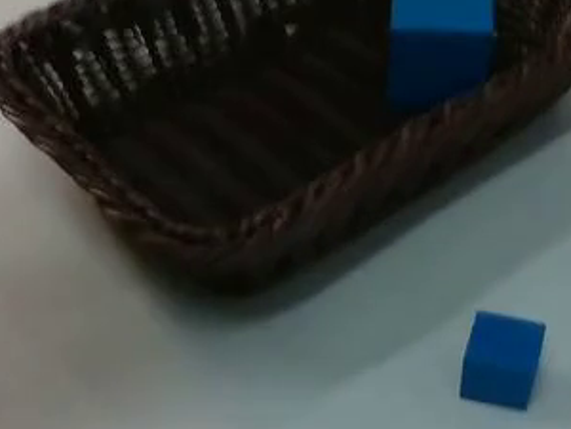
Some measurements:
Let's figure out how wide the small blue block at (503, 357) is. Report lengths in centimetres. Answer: about 2.9 cm
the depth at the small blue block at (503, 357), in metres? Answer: about 0.461 m
